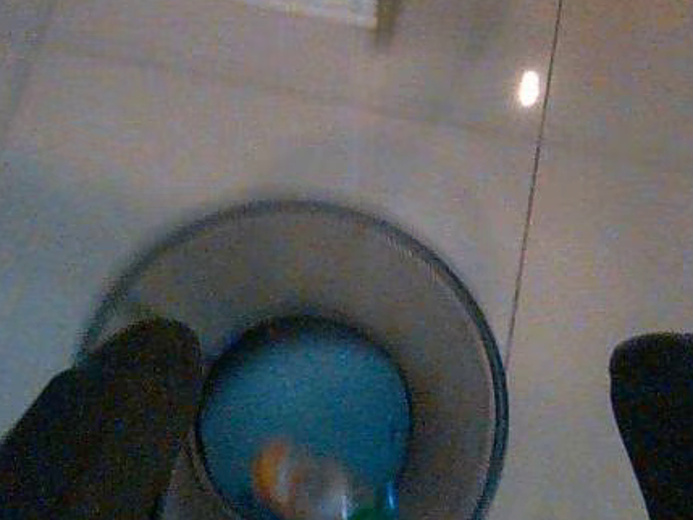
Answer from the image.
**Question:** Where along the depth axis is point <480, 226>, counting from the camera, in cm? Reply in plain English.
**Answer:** It's roughly 65.8 cm from the lens.

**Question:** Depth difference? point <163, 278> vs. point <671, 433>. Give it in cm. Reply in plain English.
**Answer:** Looks like 33.3 cm.

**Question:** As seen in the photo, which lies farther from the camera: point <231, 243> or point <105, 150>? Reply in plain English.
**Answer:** Point <105, 150>, by depth.

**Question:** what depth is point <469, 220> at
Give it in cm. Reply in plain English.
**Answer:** 65.9 cm, roughly.

